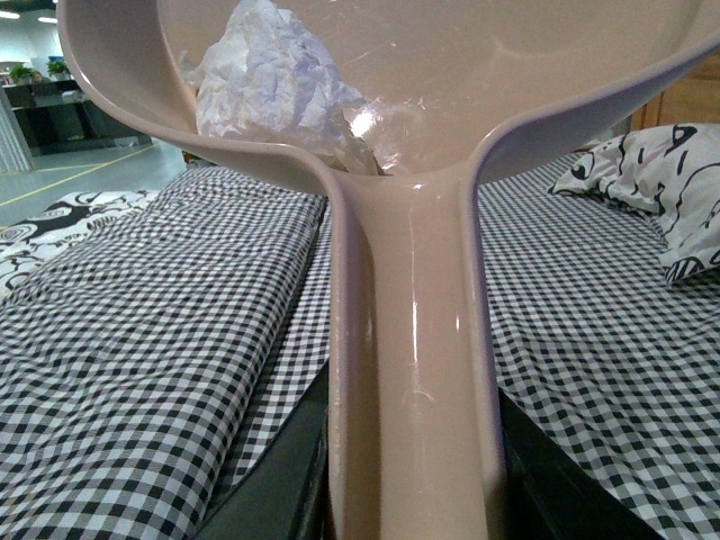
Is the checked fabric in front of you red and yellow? No, the checked fabric is black and white.
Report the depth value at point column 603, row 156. 109.9 cm
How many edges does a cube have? Twelve edges
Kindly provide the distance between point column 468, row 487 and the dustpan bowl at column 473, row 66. 15.3 cm
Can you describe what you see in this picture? A glossy beige-pink scoop-like object with a crumpled white wad in it is held up close to the camera, above a surface covered in black-and-white checked fabric, with patterned black-and-white fabric on both sides and an indoor room behind.
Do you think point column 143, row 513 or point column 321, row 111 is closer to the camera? Point column 321, row 111
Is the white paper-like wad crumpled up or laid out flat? The white wad is crumpled up.
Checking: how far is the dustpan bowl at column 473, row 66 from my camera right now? 17.1 cm
